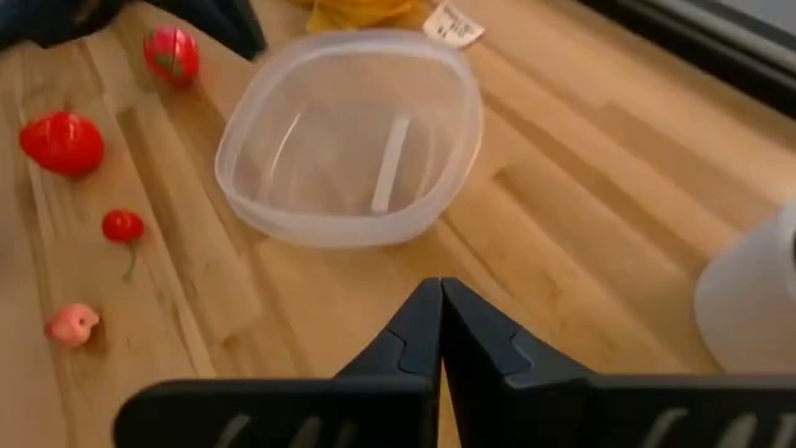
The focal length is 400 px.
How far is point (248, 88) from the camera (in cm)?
37.8
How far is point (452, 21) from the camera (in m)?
0.383
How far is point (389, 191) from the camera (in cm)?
30.1
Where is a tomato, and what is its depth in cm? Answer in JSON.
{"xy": [62, 143], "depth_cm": 33.7}
